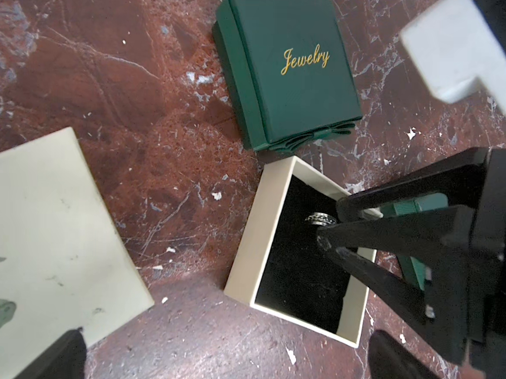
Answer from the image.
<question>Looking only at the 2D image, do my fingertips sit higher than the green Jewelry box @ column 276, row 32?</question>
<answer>No</answer>
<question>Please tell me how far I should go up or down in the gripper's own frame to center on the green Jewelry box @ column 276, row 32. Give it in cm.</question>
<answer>Up 8.4 centimeters</answer>
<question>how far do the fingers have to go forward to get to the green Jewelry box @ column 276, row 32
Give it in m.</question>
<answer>Around 0.134 meters</answer>
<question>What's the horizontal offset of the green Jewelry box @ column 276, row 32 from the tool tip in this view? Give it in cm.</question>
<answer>Right 2.8 centimeters</answer>
